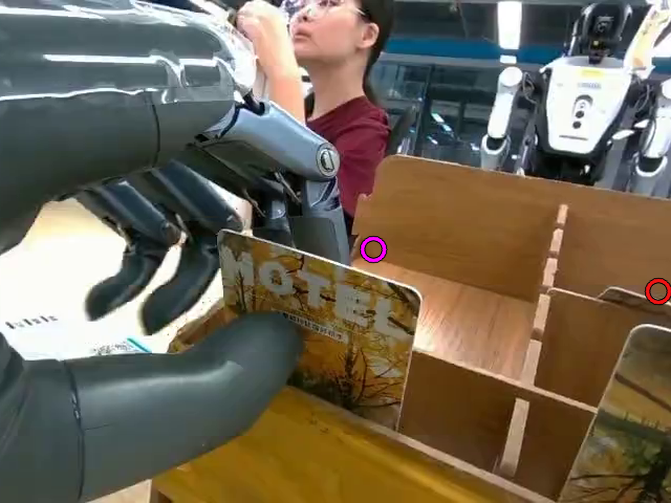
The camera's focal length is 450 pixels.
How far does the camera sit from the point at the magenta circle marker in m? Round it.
0.24 m
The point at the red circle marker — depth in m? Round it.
0.19 m
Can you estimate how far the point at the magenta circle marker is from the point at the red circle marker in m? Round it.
0.12 m
